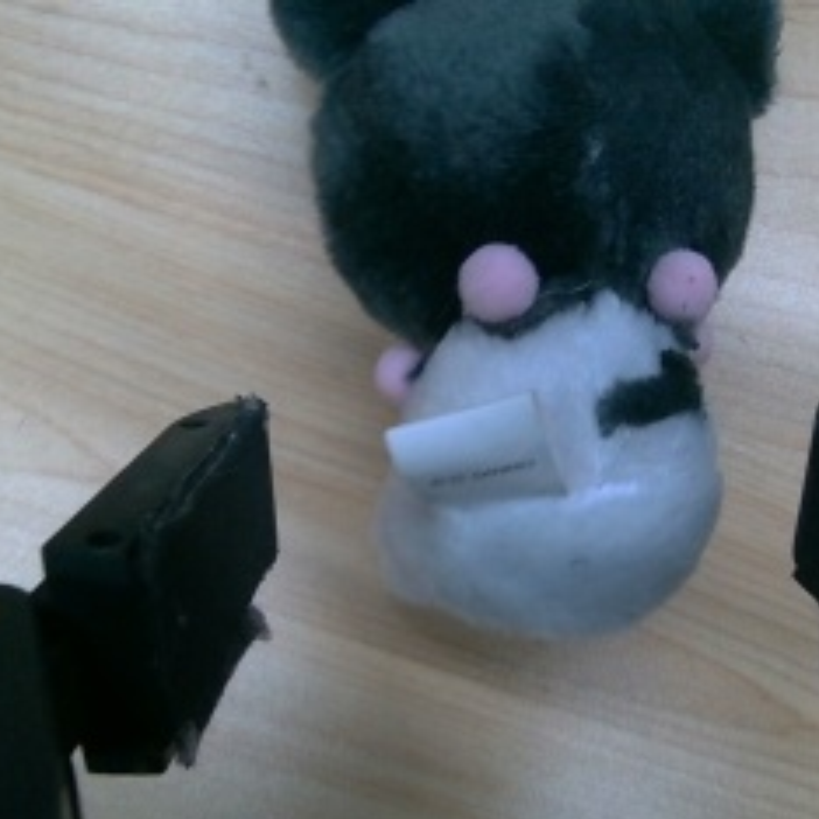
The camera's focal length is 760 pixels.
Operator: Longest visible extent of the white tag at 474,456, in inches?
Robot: 0.7 in
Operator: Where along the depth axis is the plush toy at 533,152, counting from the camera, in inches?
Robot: 3.9 in
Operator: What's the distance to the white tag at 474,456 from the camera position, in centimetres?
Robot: 8.8 cm
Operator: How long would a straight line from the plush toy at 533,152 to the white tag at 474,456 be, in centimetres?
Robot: 4.2 cm
